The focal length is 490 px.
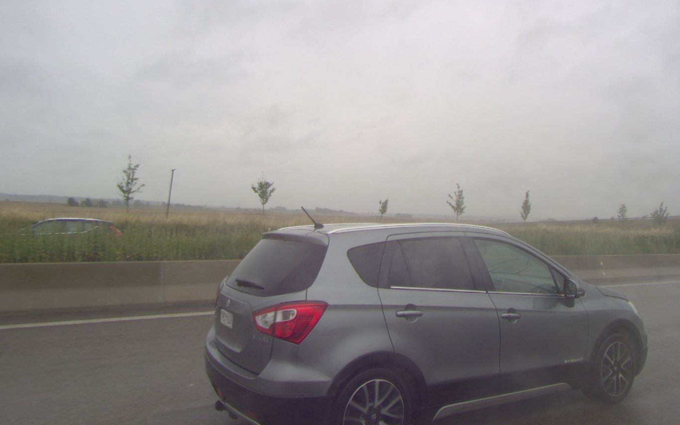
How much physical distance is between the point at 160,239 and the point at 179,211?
22.3 m

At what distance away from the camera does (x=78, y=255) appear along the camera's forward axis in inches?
364

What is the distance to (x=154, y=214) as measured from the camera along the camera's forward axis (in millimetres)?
30779

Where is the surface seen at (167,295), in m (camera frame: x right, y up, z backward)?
(-0.90, -0.42, -2.56)

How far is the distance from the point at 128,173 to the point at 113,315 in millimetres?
32453

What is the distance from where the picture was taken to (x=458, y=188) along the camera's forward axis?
46.7m

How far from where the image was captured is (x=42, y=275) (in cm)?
864

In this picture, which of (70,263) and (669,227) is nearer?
(70,263)

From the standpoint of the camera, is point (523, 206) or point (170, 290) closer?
point (170, 290)

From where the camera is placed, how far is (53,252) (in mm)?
9130

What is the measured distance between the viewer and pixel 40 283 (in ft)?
28.1

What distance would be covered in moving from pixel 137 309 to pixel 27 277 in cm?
740

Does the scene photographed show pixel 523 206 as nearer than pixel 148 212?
No

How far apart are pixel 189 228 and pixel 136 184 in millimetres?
24057

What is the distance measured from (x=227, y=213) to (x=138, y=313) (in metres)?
31.7

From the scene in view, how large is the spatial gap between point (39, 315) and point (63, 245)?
25.7 feet

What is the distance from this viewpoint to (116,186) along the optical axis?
104 ft

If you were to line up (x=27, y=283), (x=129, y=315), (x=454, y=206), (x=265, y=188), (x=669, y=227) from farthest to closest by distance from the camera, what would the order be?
(x=454, y=206), (x=265, y=188), (x=669, y=227), (x=27, y=283), (x=129, y=315)

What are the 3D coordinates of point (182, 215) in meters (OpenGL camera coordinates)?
(-10.11, -0.18, -31.43)

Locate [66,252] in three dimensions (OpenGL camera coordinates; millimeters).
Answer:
(-5142, -725, -9224)

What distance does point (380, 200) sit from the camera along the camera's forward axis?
139 ft

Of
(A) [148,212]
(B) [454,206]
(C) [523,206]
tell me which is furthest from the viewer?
(C) [523,206]

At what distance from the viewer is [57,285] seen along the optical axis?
891cm
